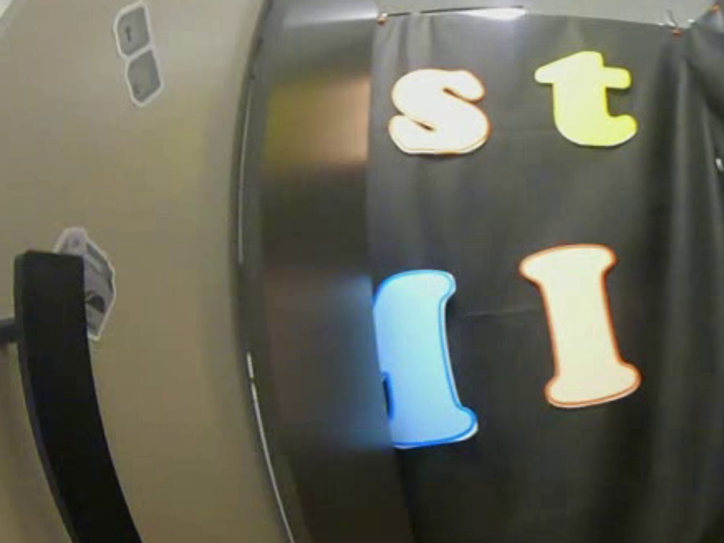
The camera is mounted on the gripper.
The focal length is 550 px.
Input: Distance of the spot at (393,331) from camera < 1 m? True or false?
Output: true
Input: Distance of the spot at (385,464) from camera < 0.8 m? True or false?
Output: true
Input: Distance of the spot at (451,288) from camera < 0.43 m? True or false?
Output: false
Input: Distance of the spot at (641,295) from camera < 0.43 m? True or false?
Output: false
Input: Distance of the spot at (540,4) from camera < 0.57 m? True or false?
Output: false
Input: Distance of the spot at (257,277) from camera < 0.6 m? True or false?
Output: true
